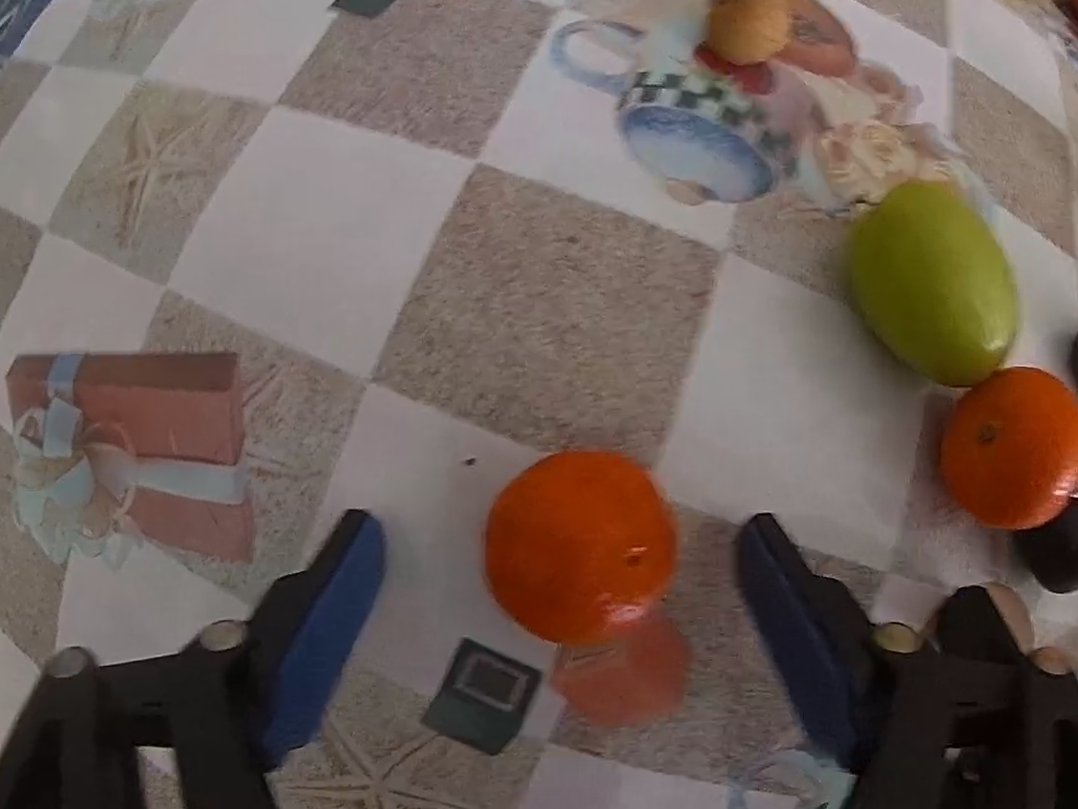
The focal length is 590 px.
Prompt: If the photo were flipped upside down, which of the green fruit at (x=934, y=285) or the orange at (x=579, y=530) would end up nearer the bottom edge?
Response: the green fruit

Prompt: Would sliding the orange at (x=579, y=530) rightward in the image start closing the horizontal gap to the green fruit at (x=934, y=285)?
Response: yes

Prompt: Which side of the orange at (x=579, y=530) is the green fruit at (x=934, y=285) on, left or right?
Response: right

